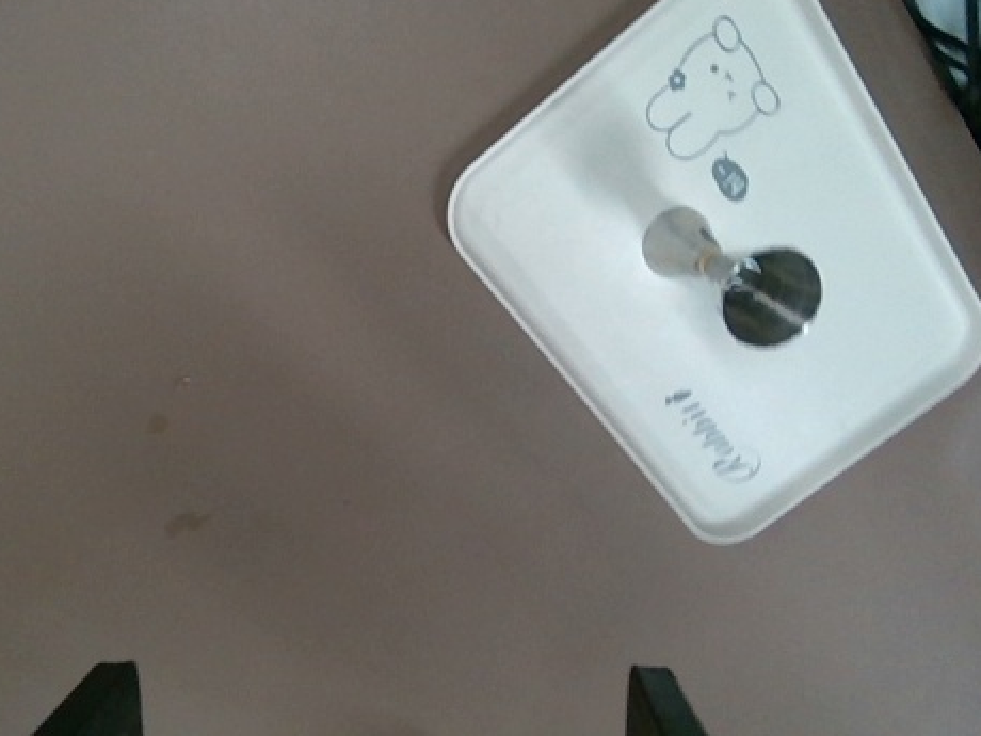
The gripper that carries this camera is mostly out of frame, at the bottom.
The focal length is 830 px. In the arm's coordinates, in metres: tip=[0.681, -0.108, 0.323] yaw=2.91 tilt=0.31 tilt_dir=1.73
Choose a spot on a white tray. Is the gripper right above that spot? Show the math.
White tray: pixel (724, 107)
Spot straight below the gripper: (345, 306)
Offset right in the image ≈ 0.209 m
Offset up in the image ≈ 0.101 m
Image right, in the arm's axes = (cos(yaw), sin(yaw)) = (cos(2.91), sin(2.91)) = (-0.973, 0.230)
Image up, in the arm's axes = (-sin(yaw), cos(yaw)) = (-0.230, -0.973)
Move = offset right × image right + offset up × image up = 0.209 × (-0.973, 0.230) + 0.101 × (-0.230, -0.973) = (-0.227, -0.050) m
New position = tip + move = (0.681, -0.108) + (-0.227, -0.050) = (0.454, -0.158) m
Length of the move = √((-0.227)² + (-0.050)²) = 0.232 m
Lined up (within 0.02 m)? 0.232 ≥ 0.02, so no
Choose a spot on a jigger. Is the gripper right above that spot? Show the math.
Jigger: pixel (773, 286)
Spot straight below the gripper: (345, 306)
Offset right in the image ≈ 0.184 m
Offset up in the image ≈ 0.031 m
Image right, in the arm's axes = (cos(yaw), sin(yaw)) = (cos(2.91), sin(2.91)) = (-0.973, 0.230)
Image up, in the arm's axes = (-sin(yaw), cos(yaw)) = (-0.230, -0.973)
Move = offset right × image right + offset up × image up = 0.184 × (-0.973, 0.230) + 0.031 × (-0.230, -0.973) = (-0.186, 0.012) m
New position = tip + move = (0.681, -0.108) + (-0.186, 0.012) = (0.495, -0.096) m
Length of the move = √((-0.186)² + 0.012²) = 0.186 m
Lined up (within 0.02 m)? 0.186 ≥ 0.02, so no
